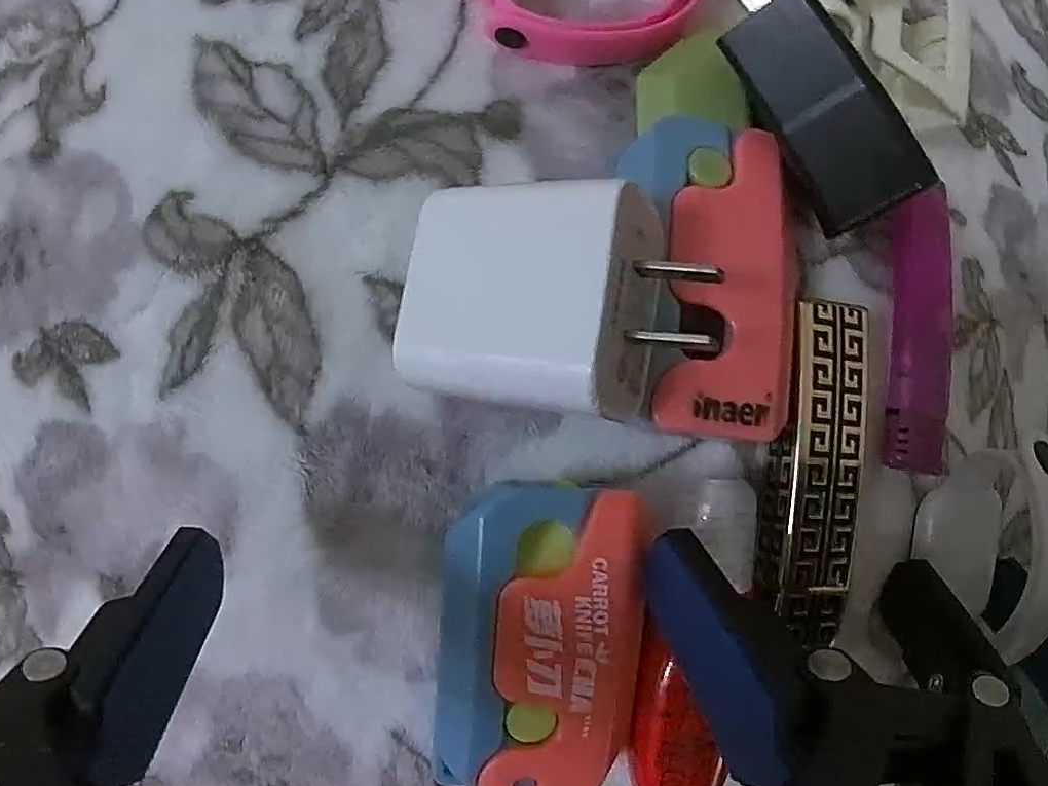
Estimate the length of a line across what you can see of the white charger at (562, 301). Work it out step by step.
True size ≈ 4.0 cm
Opposite edges: (547, 408), (579, 181)
Size in pixels = √((579 − 547)² + (408 − 181)²) = 229 px
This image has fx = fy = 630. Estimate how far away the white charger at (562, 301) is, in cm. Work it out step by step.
Distance = focal length × true size / size in pixels = 630 × 4.0 / 229 = 11.0 cm
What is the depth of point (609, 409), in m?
0.103
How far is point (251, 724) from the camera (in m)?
0.133
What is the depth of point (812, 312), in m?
0.120
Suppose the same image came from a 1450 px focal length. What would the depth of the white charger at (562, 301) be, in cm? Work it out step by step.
Distance = focal length × true size / size in pixels = 1450 × 4.0 / 229 = 25.3 cm
